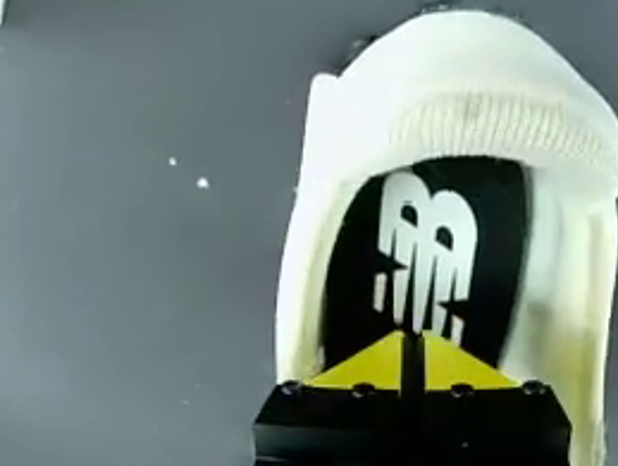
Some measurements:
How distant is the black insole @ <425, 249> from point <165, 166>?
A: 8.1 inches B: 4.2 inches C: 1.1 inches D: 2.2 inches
B

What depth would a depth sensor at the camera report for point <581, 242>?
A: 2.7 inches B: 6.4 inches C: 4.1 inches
C

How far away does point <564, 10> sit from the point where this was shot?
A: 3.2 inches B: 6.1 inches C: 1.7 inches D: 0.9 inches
B

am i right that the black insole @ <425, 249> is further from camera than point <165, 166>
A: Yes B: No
B

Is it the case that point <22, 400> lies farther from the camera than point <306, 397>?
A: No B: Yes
B

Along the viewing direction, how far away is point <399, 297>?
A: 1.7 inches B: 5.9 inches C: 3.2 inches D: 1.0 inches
B

